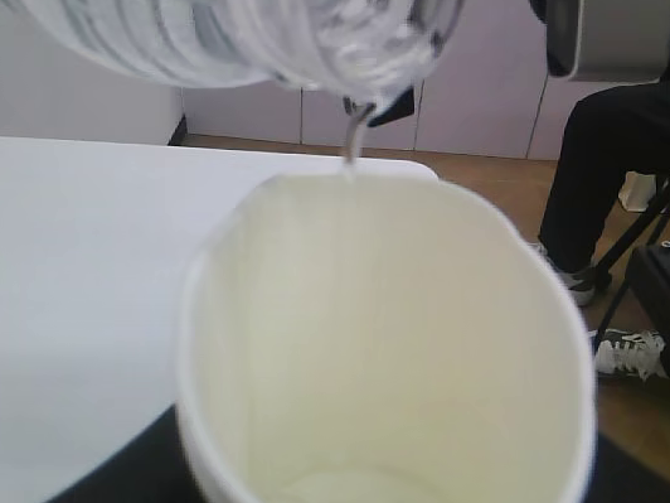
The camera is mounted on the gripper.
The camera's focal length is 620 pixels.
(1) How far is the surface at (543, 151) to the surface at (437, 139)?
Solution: roughly 1.2ft
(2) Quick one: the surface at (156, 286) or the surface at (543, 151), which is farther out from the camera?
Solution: the surface at (543, 151)
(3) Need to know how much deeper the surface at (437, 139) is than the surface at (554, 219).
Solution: roughly 2.3ft
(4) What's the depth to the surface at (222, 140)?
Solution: roughly 6.3ft
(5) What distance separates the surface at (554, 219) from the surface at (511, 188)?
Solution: roughly 2.0ft
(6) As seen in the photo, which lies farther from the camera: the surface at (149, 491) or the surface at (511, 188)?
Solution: the surface at (511, 188)
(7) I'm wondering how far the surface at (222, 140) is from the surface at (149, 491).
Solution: roughly 6.3ft
